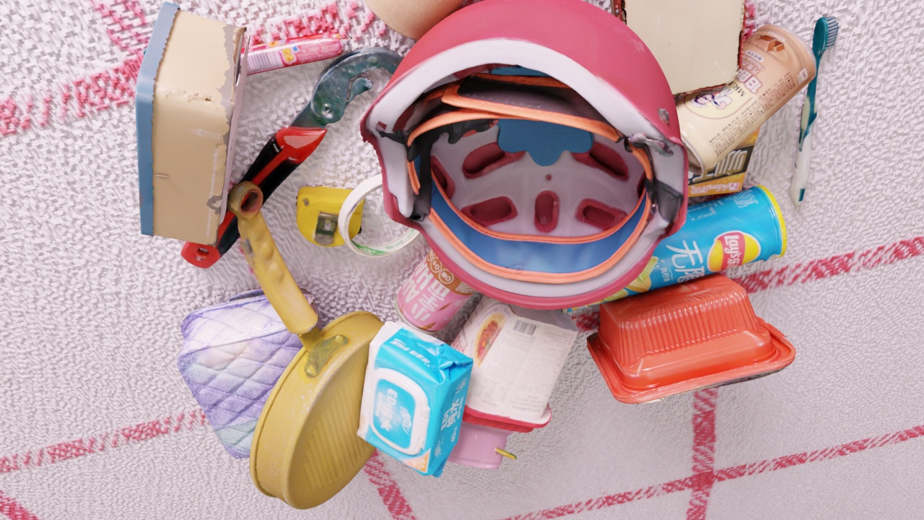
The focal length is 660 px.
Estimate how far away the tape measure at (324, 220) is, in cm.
58.5
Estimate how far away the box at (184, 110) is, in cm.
46.3
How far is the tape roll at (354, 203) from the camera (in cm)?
58.2
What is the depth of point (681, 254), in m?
0.595
